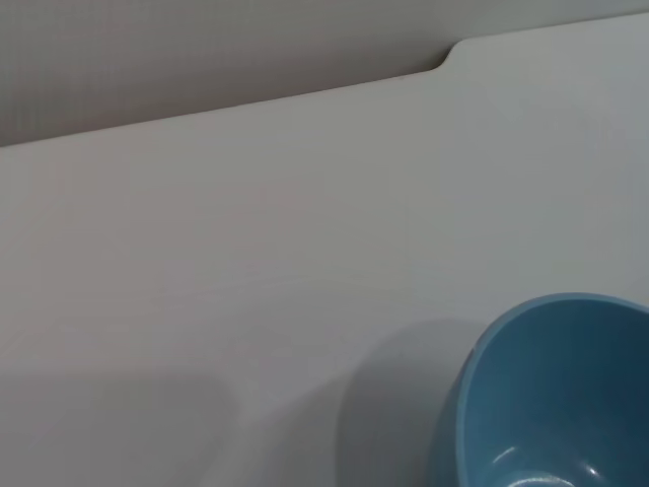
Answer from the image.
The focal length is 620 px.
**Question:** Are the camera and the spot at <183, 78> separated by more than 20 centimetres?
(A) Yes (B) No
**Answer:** A

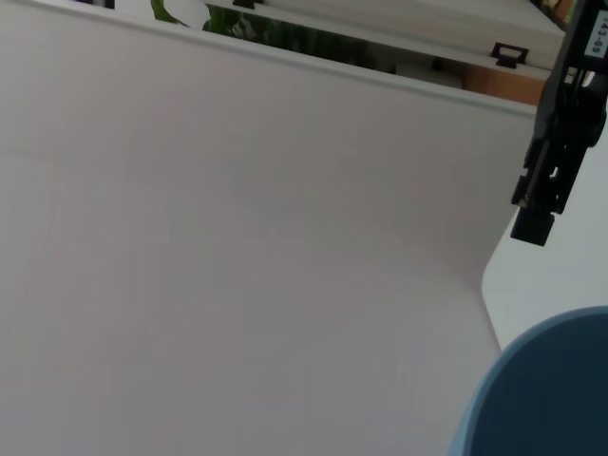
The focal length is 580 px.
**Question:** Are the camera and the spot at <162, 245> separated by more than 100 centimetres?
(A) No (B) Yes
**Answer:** A

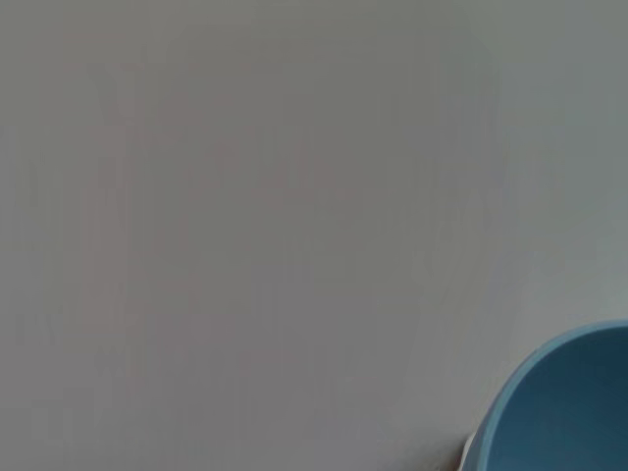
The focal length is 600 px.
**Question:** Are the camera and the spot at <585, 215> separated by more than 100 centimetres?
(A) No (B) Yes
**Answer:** A

